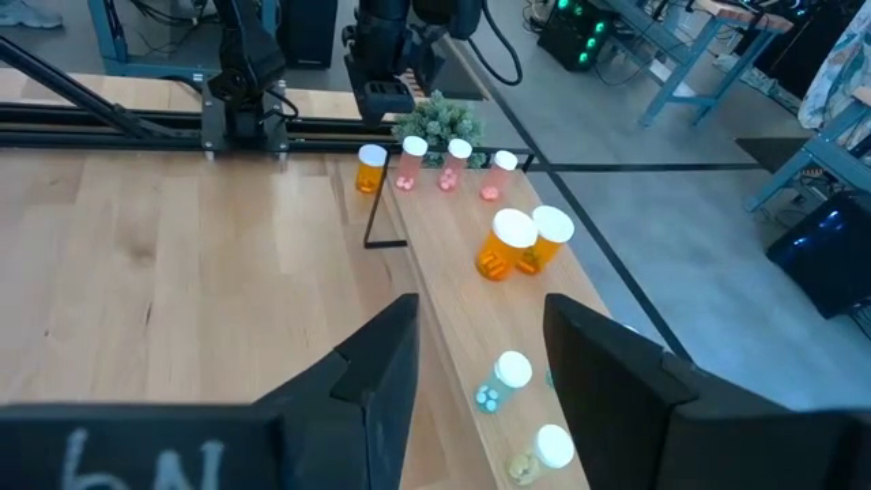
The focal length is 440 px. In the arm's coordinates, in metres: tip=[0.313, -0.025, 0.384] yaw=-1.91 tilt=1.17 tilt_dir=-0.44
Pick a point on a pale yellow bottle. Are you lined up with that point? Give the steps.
Pale yellow bottle: pixel (549, 456)
Going straight down, the gripper lands: below the image
Gap right in the image ~ 0.119 m
Gap up in the image ~ 0.045 m
Image right, in the arm's axes = (cos(yaw), sin(yaw)) = (cos(-1.91), sin(-1.91)) = (-0.333, -0.943)
Image up, in the arm's axes = (-sin(yaw), cos(yaw)) = (0.943, -0.333)
Move = gap right * image right + gap up * image up = 0.119 * (-0.333, -0.943) + 0.045 * (0.943, -0.333) = (0.003, -0.127) m
New position = tip + move = (0.313, -0.025) + (0.003, -0.127) = (0.316, -0.152) m
Distance to move = sqrt(0.003**2 + (-0.127)**2) = 0.127 m
Lined up (within 0.02 m)? 0.127 >= 0.02, so no
